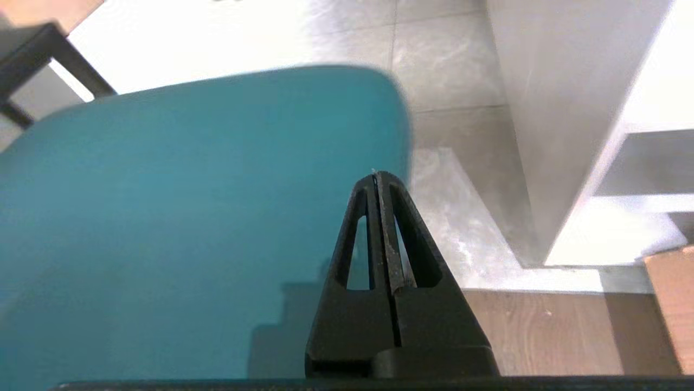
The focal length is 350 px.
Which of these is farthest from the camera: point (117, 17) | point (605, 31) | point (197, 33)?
point (117, 17)

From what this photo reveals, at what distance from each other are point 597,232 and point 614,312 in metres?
0.166

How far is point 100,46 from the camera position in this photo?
212.5 centimetres

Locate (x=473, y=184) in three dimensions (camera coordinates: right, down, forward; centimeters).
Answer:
(33.6, -3.2, 91.5)

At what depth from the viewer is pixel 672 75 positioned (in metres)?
0.303

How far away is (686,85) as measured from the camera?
1.021ft

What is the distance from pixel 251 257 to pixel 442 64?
3.990 ft

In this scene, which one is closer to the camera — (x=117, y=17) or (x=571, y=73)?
(x=571, y=73)

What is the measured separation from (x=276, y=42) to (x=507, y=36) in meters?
1.042

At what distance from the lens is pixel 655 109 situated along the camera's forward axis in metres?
0.344

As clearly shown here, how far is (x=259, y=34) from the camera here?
1.719 m

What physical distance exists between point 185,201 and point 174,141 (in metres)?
0.072

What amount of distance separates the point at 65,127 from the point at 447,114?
96.9 cm

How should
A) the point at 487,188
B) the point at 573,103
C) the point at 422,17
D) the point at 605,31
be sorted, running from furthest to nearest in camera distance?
the point at 422,17 → the point at 487,188 → the point at 573,103 → the point at 605,31

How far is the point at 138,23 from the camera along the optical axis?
7.174ft

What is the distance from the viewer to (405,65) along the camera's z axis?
128.8 centimetres

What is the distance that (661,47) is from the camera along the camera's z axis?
0.302m

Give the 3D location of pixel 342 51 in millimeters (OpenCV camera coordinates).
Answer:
(-17, -609, 1450)

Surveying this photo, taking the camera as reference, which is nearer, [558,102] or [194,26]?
[558,102]

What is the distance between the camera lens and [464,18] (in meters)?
1.384

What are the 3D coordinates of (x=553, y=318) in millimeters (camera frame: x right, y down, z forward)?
(417, 246, 685)

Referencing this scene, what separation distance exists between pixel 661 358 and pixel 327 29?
158.7 centimetres

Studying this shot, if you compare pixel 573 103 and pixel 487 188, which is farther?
pixel 487 188
